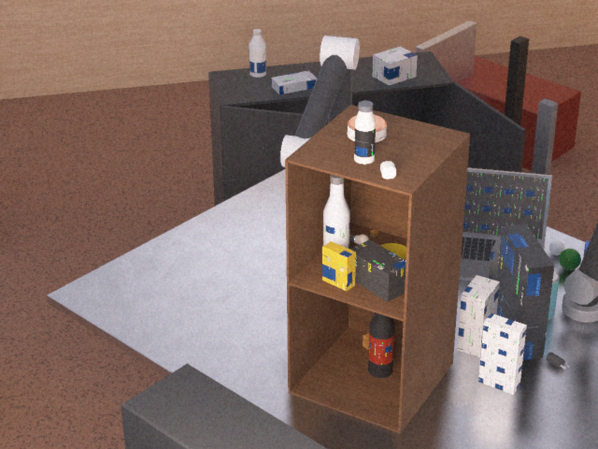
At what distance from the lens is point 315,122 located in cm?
320.6

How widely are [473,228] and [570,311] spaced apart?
0.44 meters

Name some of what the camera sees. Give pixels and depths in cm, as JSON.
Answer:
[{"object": "ball", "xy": [569, 259], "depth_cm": 337.0}]

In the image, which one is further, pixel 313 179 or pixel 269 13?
pixel 269 13

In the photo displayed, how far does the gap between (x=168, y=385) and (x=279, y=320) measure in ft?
3.53

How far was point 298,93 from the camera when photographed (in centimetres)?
449.8

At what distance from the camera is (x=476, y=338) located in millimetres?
3055

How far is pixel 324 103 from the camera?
10.587ft

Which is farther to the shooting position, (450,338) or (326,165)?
(450,338)

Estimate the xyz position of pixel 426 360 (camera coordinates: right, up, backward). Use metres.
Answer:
(0.294, -0.313, -2.870)

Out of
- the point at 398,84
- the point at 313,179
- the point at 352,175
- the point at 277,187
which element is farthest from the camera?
the point at 398,84

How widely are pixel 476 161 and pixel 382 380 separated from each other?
1.73 meters

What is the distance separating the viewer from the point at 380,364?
2.98 meters

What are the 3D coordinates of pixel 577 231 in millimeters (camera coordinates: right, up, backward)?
(1189, -30, -5307)

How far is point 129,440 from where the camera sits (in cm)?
214.8

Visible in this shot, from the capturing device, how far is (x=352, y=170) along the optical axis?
2592 mm

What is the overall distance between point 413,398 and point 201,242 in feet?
3.07

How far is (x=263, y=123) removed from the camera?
439.7 centimetres
